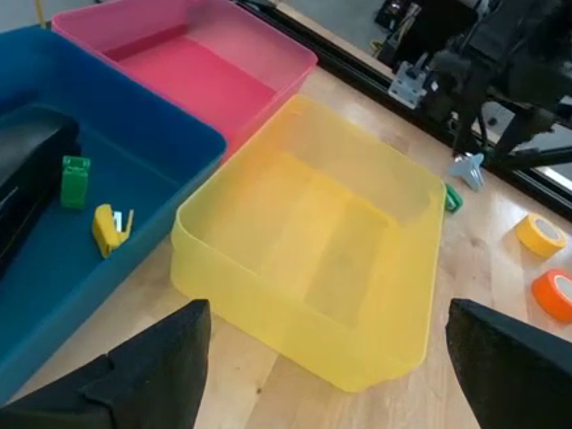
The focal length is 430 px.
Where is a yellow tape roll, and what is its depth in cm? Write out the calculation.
Position in the image: (539, 234)
Edge pixels: (521, 220), (558, 251)
Apparent span = √((558 - 521)² + (251 - 220)²) = 48 px
Actual span ≈ 6.0 cm
Distance from the camera = focal length × actual span / apparent span = 430 × 6.0 / 48 = 53.8 cm
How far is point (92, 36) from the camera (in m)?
0.40
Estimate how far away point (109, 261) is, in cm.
22.6
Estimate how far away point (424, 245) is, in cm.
38.9
